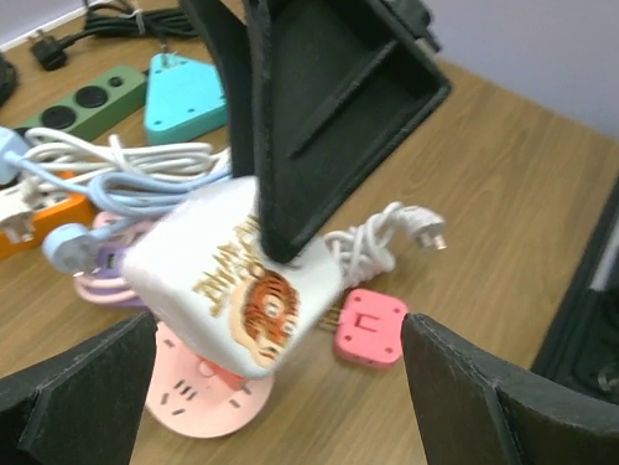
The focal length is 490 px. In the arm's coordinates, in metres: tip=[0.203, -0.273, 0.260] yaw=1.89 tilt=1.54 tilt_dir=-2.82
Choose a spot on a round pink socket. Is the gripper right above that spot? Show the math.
Round pink socket: pixel (188, 398)
Going straight down, the gripper lands at: (275, 356)
Gap right in the image: about -0.055 m
Gap up in the image: about 0.059 m, ignoring height (the point only appears below the landing spot because of the viewpoint)
Image right, in the arm's axes = (cos(yaw), sin(yaw)) = (cos(1.89), sin(1.89)) = (-0.314, 0.949)
Image up, in the arm's axes = (-sin(yaw), cos(yaw)) = (-0.949, -0.314)
Move = gap right * image right + gap up * image up = -0.055 * (-0.314, 0.949) + 0.059 * (-0.949, -0.314) = (-0.039, -0.071) m
Target = tip + move = (0.203, -0.273) + (-0.039, -0.071) = (0.164, -0.344) m
Length of the move = sqrt((-0.039)^2 + (-0.071)^2) = 0.081 m
Lined up (within 0.02 m)? 0.081 >= 0.02, so no
